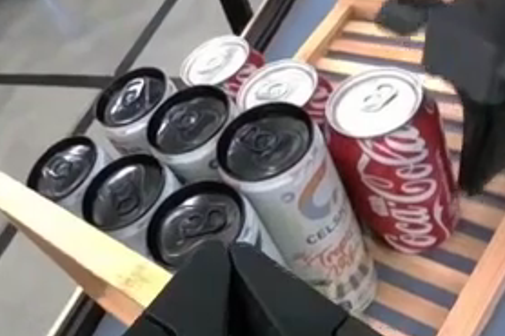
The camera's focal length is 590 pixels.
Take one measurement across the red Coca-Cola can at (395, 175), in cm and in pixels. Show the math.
Actual span ≈ 12.1 cm
Opposite edges: (368, 71), (416, 251)
Apparent span = √((416 − 368)² + (251 − 71)²) = 186 px
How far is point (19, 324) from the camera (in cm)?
161.2
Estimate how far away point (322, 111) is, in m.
0.37
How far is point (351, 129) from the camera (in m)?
0.34
